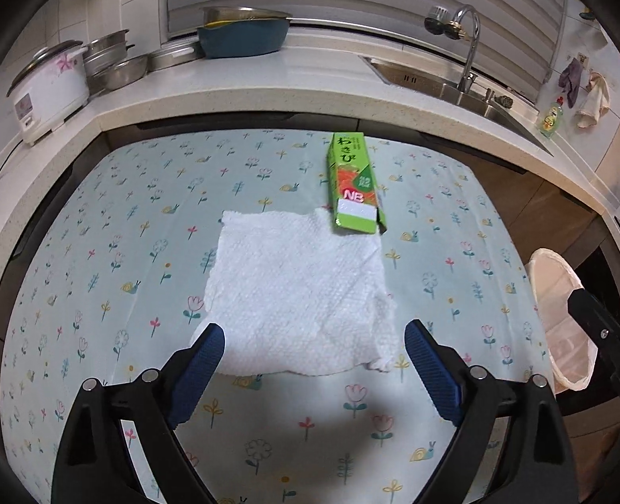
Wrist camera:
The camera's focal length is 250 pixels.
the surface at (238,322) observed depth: 0.170 m
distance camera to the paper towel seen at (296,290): 0.190 m
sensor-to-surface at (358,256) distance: 0.209 m
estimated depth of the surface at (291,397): 0.142 m
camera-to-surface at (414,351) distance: 0.099 m
